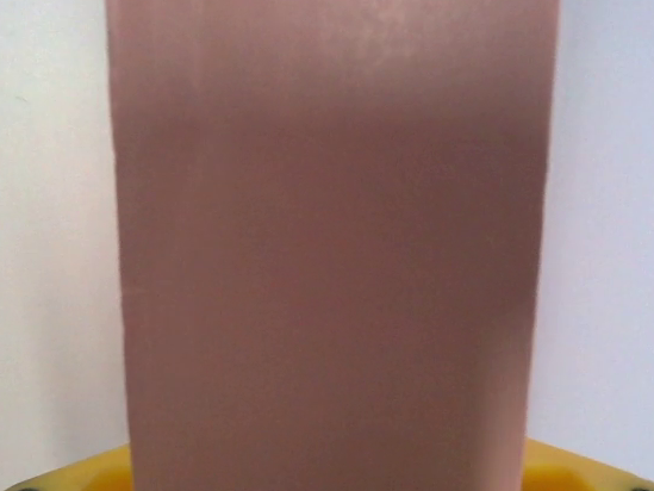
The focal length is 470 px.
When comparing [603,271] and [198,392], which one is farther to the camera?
[603,271]

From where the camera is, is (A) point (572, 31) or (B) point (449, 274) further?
(A) point (572, 31)

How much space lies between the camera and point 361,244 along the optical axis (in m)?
0.048

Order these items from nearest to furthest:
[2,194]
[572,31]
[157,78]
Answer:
[157,78] < [2,194] < [572,31]

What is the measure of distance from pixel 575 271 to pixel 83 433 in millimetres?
459

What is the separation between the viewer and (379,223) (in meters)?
0.048

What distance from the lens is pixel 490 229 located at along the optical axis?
0.048 meters

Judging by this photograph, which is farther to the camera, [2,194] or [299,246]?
[2,194]

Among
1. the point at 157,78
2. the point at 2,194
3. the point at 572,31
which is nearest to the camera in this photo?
the point at 157,78

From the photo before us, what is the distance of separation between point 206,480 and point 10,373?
0.129m

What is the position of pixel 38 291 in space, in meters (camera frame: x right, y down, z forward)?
(-0.091, 0.015, 0.146)

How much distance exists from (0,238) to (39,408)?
5.8 centimetres

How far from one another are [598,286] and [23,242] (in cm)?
48.3

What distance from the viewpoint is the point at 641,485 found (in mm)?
60

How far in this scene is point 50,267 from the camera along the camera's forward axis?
14.8cm

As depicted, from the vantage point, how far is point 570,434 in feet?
1.639

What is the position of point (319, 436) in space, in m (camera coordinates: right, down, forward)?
(-0.001, 0.021, 0.050)

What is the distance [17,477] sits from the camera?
5.88 inches

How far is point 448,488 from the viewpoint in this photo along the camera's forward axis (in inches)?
1.96

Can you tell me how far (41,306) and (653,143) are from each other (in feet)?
1.548

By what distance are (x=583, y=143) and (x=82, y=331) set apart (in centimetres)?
45.6

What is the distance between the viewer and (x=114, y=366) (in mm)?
169

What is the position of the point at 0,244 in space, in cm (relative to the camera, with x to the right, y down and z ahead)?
(-9.7, 0.0, 13.7)
